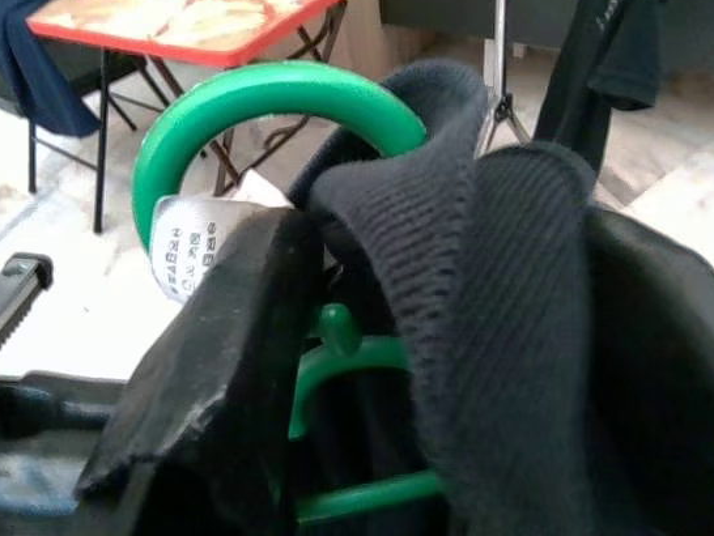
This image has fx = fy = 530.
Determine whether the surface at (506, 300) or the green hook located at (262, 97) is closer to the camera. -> the surface at (506, 300)
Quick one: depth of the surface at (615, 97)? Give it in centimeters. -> 83.1 cm
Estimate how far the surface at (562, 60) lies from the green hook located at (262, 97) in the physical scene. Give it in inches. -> 38.1 in
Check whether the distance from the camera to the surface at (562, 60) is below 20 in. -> nope
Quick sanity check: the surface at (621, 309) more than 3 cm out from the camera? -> yep
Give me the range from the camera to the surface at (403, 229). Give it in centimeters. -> 6.4 cm
